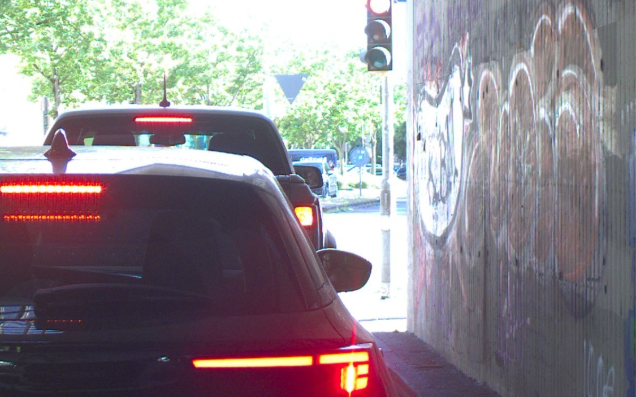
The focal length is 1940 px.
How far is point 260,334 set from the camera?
447cm

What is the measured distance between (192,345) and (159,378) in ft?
0.39

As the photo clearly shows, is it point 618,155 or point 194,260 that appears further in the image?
point 618,155

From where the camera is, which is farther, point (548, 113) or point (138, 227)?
point (548, 113)

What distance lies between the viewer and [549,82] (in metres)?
10.5

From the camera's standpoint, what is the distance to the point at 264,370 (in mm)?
4315

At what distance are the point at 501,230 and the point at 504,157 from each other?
1.49ft

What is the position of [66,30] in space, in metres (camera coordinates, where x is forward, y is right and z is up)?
(62.37, -8.11, 5.42)

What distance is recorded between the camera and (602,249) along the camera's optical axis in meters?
9.03

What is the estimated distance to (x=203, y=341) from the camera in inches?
174

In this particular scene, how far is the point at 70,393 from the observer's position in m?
4.32

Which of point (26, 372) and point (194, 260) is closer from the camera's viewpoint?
point (26, 372)

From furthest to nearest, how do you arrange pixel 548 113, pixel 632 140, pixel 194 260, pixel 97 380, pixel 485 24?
pixel 485 24
pixel 548 113
pixel 632 140
pixel 194 260
pixel 97 380

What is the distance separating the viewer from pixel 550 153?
10.4m

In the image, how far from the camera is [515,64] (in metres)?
11.5

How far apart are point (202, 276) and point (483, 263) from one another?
8.45 metres

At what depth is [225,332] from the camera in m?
4.52

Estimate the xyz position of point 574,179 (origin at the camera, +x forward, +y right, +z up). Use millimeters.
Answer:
(9795, 1284, 96)

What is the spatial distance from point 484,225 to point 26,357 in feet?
28.1

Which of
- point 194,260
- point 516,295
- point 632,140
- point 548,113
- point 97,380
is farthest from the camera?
point 516,295

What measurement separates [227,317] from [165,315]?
150 millimetres

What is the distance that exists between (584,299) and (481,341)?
10.6 ft

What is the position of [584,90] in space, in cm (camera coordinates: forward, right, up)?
(947, 130, 52)
